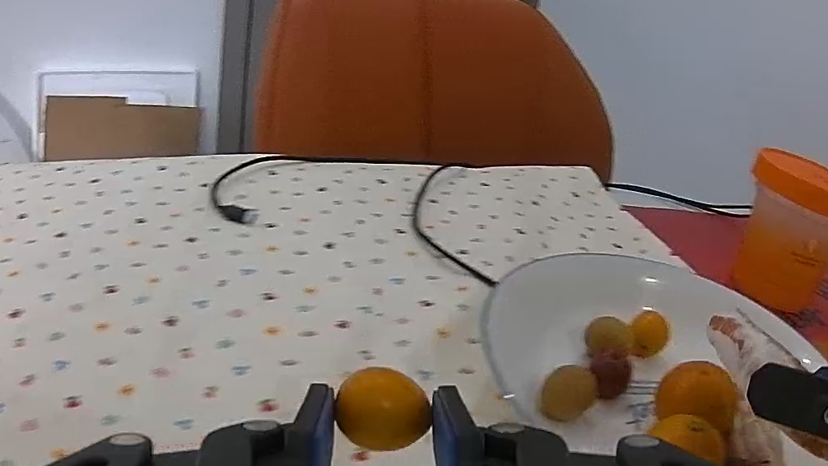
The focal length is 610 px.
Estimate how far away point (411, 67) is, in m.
0.69
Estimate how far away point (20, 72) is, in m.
1.46
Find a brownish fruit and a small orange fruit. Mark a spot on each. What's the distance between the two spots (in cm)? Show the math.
Brownish fruit: pixel (568, 390), depth ≈ 26.5 cm
Small orange fruit: pixel (696, 387), depth ≈ 24.9 cm
Offset in the image plane ≈ 5.8 cm
Depth offset = 26.5 − 24.9 = 1.6 cm
Straight-line distance = √(offset in the image plane² + depth offset²) = √(5.8² + 1.6²) = 6.0 cm
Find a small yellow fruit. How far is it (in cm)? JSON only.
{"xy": [650, 331], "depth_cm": 31.7}
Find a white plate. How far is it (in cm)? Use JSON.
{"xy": [537, 316], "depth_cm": 31.4}
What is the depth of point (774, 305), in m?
0.42
